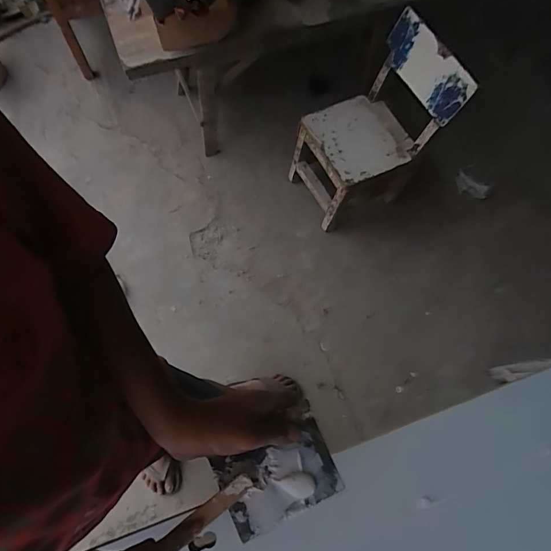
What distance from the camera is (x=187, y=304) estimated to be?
1494mm

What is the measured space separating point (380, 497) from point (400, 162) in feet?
3.61

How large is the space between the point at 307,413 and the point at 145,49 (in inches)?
53.89

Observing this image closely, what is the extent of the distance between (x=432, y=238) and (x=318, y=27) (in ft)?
2.80

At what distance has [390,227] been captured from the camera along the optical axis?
1.55 m

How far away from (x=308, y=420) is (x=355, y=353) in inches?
44.80

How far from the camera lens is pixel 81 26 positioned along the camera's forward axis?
1682 millimetres

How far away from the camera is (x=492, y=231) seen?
5.152 feet

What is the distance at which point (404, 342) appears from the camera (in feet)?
4.87

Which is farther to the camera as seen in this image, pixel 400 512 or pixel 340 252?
pixel 340 252

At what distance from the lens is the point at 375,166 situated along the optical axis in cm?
136.4

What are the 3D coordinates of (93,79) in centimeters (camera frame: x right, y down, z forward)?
(-84.5, -90.5, 187.1)

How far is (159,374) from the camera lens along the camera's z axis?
0.39m

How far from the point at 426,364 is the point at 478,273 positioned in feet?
1.33

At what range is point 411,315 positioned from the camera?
150.5 centimetres

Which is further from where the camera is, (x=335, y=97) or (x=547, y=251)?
(x=335, y=97)

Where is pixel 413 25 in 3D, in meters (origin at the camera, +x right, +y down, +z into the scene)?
(0.398, -0.720, 1.196)

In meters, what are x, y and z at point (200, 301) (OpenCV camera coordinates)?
(-0.288, 0.102, 1.501)

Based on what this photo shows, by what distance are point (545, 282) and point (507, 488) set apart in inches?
43.81

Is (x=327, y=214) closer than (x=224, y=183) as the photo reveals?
Yes

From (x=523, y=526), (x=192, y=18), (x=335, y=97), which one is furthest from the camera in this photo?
(x=335, y=97)

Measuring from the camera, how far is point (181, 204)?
1685mm

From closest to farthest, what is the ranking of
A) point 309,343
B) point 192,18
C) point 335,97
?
1. point 192,18
2. point 309,343
3. point 335,97
